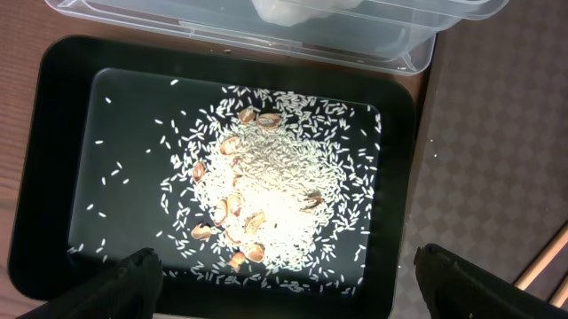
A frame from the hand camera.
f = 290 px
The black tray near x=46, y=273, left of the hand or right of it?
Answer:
left
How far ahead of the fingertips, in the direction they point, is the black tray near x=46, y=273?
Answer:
about 8.4 cm
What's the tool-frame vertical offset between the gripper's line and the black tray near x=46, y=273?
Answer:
9.9 cm down
